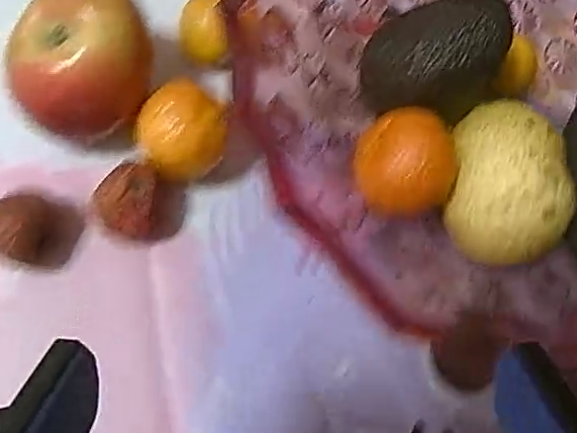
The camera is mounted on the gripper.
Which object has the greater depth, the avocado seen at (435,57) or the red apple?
The avocado.

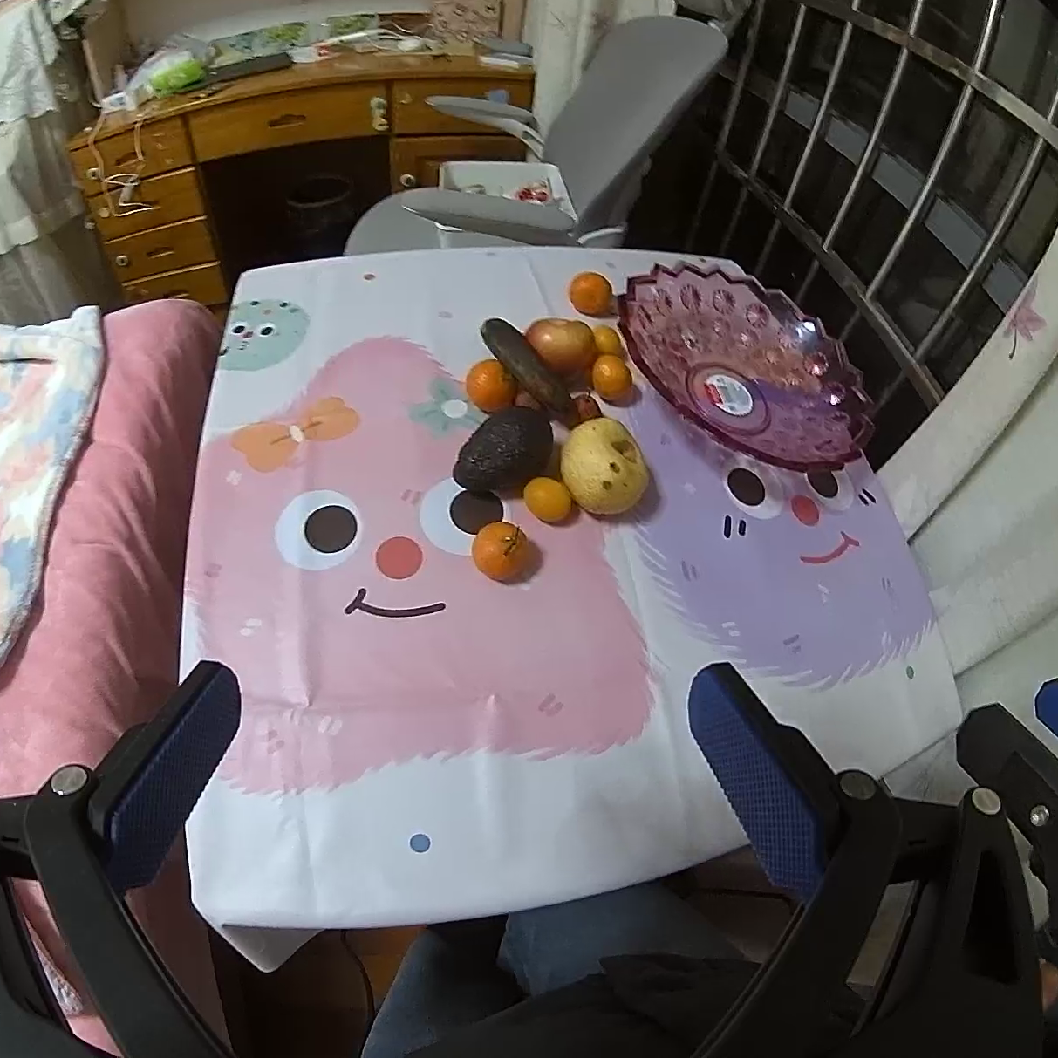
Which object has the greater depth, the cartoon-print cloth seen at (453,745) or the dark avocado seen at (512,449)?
The dark avocado.

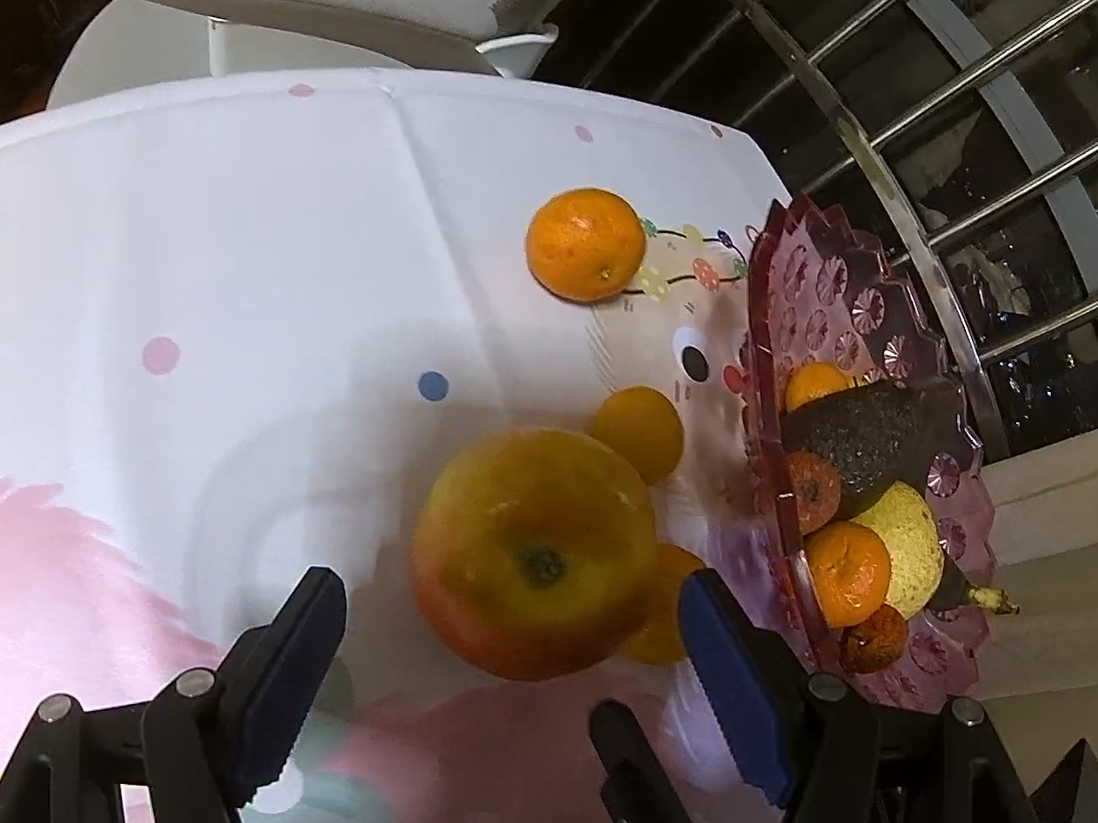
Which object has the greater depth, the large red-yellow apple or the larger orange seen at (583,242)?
The larger orange.

